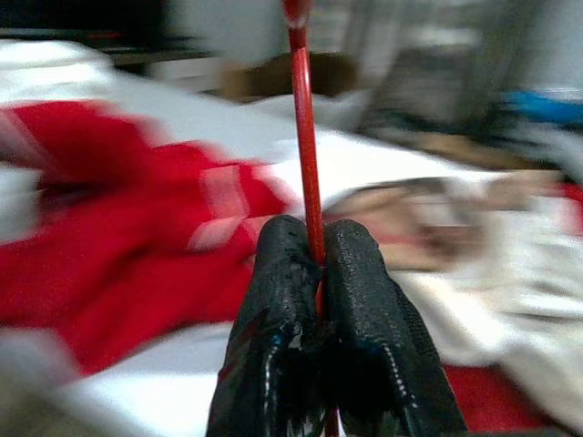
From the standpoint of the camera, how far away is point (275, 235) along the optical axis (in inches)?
3.20

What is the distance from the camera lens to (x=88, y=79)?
2.092 feet

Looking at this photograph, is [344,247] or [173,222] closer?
[344,247]

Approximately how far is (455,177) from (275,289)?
319mm

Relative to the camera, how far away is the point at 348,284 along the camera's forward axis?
0.066 metres

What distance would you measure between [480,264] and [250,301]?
0.268m

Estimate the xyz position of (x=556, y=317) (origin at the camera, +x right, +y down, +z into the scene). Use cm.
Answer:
(18.1, 7.2, 25.7)

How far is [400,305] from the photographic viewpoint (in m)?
0.065

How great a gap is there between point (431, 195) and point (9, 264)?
1.133 ft

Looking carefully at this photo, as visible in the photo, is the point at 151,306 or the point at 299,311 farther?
the point at 151,306

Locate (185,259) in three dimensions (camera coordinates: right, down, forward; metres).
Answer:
(-0.083, 0.035, 0.284)

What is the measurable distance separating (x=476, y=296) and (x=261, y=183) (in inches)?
8.04

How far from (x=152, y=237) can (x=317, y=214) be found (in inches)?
9.21

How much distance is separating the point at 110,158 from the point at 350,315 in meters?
0.277

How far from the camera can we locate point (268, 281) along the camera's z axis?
0.221 feet

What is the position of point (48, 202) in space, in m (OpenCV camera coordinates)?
(-0.211, -0.009, 0.319)

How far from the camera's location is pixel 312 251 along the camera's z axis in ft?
0.257

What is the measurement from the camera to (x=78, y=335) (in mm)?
243

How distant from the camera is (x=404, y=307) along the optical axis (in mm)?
66

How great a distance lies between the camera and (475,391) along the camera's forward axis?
0.818 feet

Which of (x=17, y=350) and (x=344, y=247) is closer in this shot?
(x=344, y=247)
